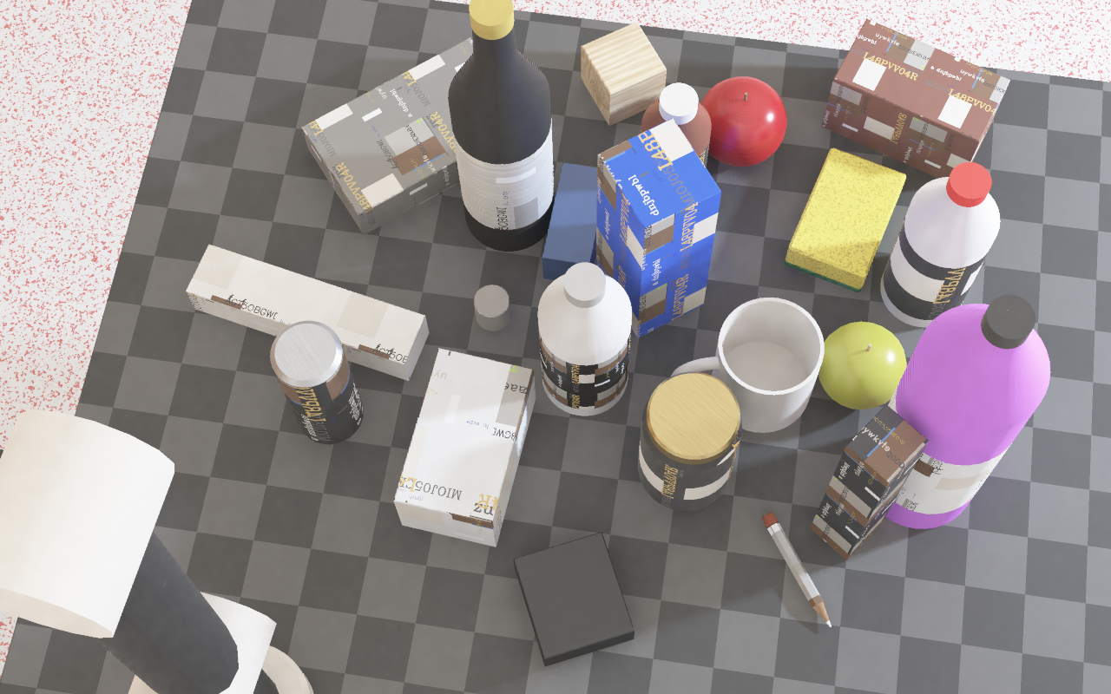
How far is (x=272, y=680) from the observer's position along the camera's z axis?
1.22 m

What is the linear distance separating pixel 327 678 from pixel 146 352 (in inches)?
12.34

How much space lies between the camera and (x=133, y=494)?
75.8 centimetres

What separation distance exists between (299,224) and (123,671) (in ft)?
1.29

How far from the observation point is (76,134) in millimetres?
2305

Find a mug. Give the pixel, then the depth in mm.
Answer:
[766,362], 1346 mm

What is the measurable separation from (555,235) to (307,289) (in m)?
0.20

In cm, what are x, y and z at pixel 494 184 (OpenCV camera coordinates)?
(-4.7, -12.6, 128.5)

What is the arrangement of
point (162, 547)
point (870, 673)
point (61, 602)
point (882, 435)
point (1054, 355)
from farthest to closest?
point (1054, 355)
point (870, 673)
point (882, 435)
point (162, 547)
point (61, 602)

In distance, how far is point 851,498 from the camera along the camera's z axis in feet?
3.87

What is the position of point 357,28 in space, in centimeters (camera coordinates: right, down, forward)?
(-17.6, -28.4, 148.0)

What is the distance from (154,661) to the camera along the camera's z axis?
3.031 ft

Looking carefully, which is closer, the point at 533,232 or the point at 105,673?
the point at 105,673

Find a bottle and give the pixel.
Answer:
[967, 402]

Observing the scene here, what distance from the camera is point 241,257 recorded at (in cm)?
135.4

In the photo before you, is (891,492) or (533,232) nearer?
(891,492)

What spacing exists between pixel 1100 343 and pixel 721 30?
43.88 inches

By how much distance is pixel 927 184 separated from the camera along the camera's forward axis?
1258 mm

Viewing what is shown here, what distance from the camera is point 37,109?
7.617 feet
